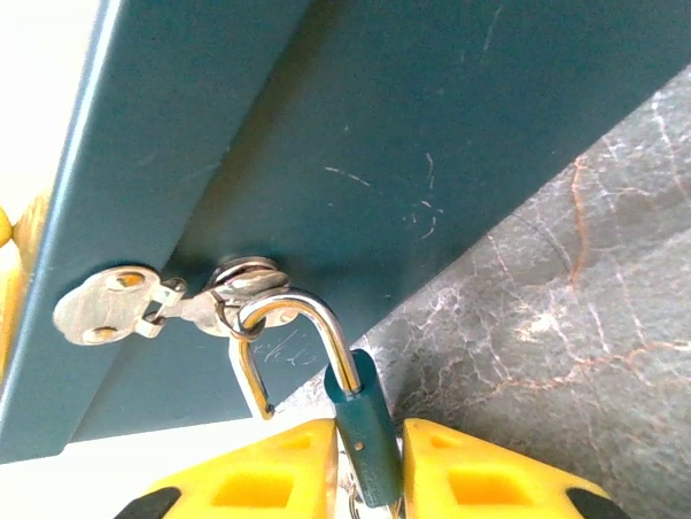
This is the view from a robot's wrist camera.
The vertical component of the latch seen at x=223, y=293's offset from the gripper axis, in the wrist image, is four centimetres up.
The padlock seen at x=365, y=431 appears at a camera distance of nine centimetres.
